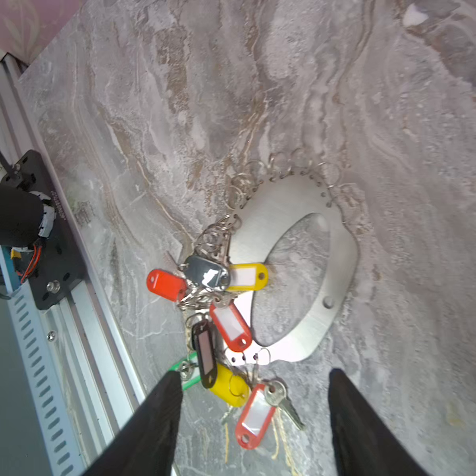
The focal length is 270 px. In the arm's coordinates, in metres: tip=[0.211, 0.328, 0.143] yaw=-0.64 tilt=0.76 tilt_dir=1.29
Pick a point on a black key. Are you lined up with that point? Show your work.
Black key: at (203, 270)
Where the gripper would land if lowered vertically: (300, 336)
Error right in the image ≈ -0.084 m
Error up in the image ≈ 0.051 m
Image right, in the arm's axes = (cos(yaw), sin(yaw)) = (cos(-0.64), sin(-0.64)) = (0.802, -0.597)
Image up, in the arm's axes = (-sin(yaw), cos(yaw)) = (0.597, 0.802)
Move = error right × image right + error up × image up = -0.084 × (0.802, -0.597) + 0.051 × (0.597, 0.802) = (-0.037, 0.091) m
Target = tip + move = (0.211, 0.328) + (-0.037, 0.091) = (0.174, 0.419) m
Length of the move = √((-0.037)² + 0.091²) = 0.098 m
Lined up (within 0.02 m)? 0.098 ≥ 0.02, so no
